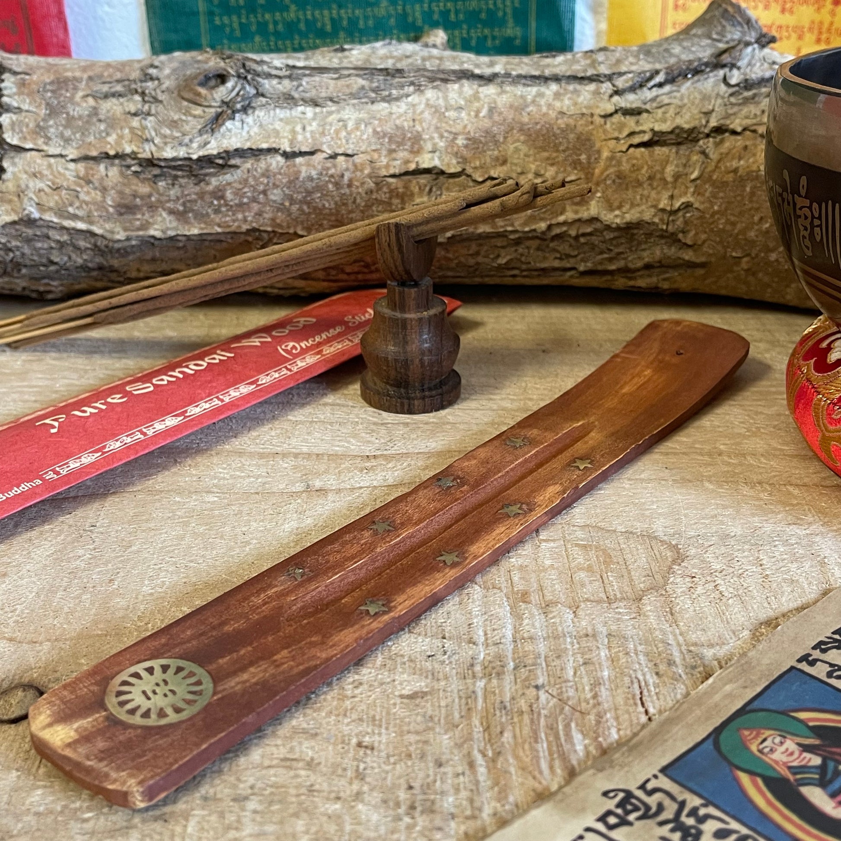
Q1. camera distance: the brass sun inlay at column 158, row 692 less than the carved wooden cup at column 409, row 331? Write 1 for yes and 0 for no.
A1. 1

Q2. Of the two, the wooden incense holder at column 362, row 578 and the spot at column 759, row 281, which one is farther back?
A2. the spot at column 759, row 281

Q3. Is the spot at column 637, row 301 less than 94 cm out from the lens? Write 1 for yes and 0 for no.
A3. 1

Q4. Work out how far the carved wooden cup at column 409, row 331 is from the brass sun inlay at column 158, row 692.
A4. 14.5 cm

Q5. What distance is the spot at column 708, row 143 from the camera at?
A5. 45.7 cm

